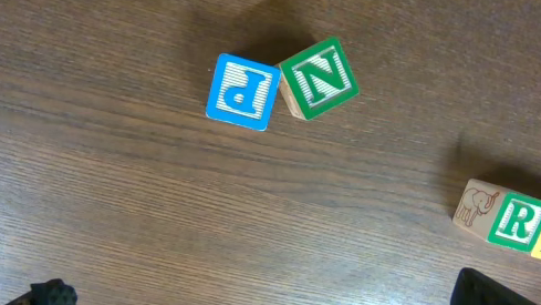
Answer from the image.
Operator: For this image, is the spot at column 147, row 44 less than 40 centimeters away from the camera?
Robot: yep
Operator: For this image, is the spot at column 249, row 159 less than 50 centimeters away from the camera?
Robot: yep
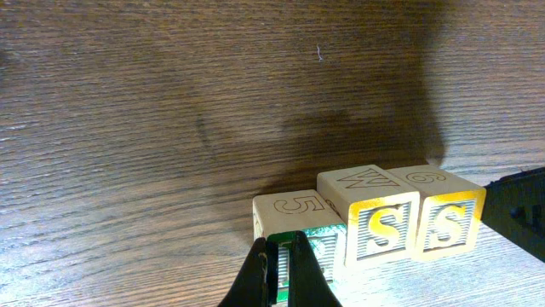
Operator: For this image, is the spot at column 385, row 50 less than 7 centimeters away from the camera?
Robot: nope
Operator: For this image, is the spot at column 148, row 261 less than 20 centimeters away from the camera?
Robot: yep
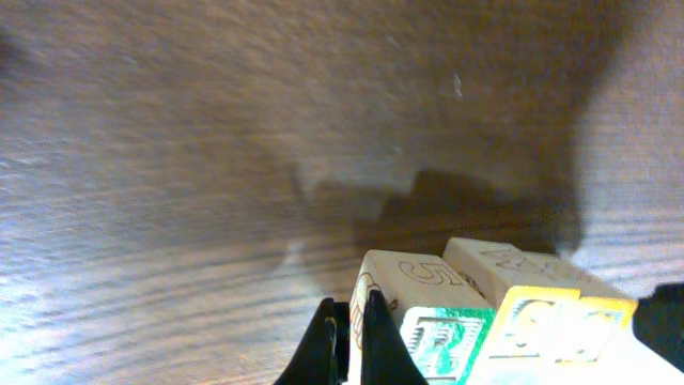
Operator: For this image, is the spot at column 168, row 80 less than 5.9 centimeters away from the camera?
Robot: nope
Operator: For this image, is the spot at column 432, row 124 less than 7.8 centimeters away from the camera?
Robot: nope
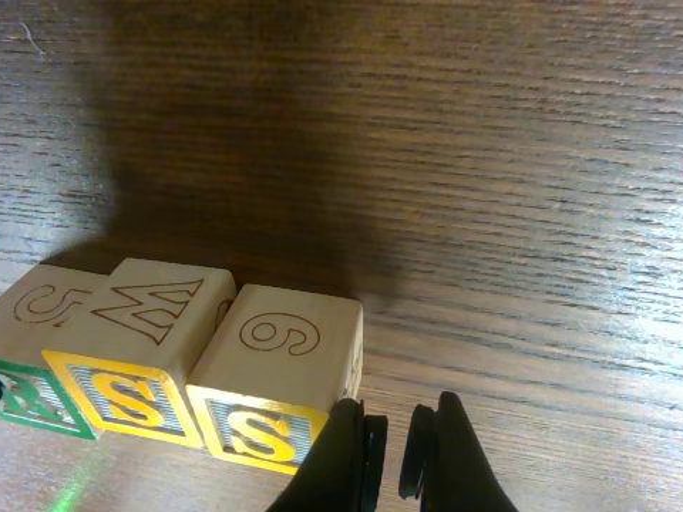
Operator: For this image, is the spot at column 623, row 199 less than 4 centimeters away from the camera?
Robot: nope
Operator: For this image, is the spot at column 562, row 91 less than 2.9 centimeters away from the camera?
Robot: nope
